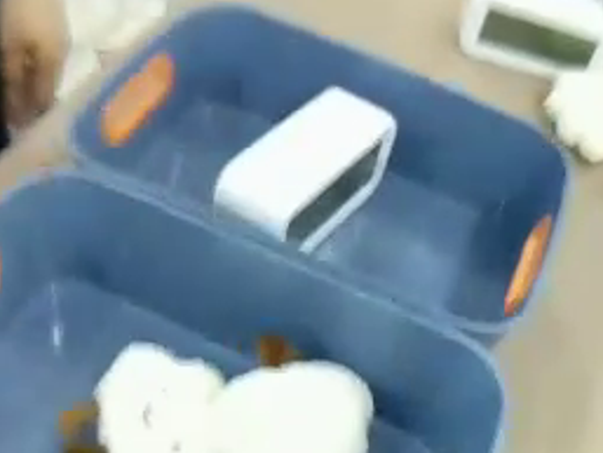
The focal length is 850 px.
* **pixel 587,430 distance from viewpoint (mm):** 507
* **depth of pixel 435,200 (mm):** 613
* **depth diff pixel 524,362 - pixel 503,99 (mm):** -208
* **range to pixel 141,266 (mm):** 471
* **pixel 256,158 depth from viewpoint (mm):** 495
